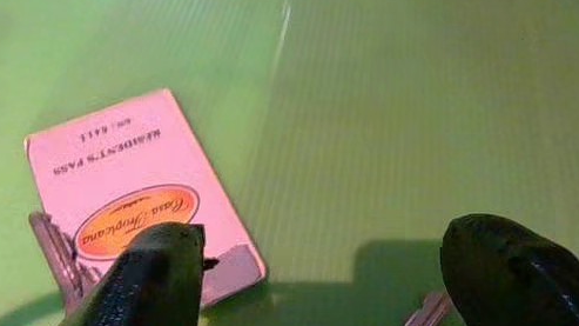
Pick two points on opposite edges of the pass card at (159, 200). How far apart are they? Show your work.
Actual size ≈ 5.0 cm
Endpoints: (71, 248), (213, 171)
Size in the image = sqrt((213 - 71)^2 + (248 - 171)^2) = 162 px
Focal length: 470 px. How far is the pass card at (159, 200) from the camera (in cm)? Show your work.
Depth = focal length * actual size / size in the image = 470 * 5.0 / 162 = 14.5 cm
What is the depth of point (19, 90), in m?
0.180
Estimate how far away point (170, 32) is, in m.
0.200
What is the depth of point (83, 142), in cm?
16.7
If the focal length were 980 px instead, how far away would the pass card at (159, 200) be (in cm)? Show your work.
Depth = focal length * actual size / size in the image = 980 * 5.0 / 162 = 30.2 cm
